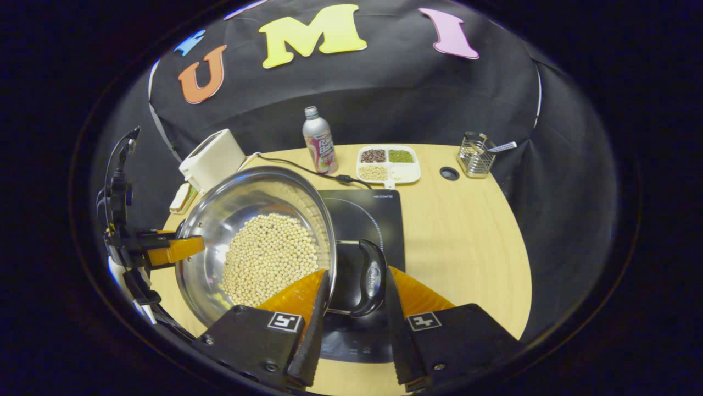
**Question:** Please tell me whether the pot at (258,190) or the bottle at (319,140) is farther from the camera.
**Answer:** The bottle is farther.

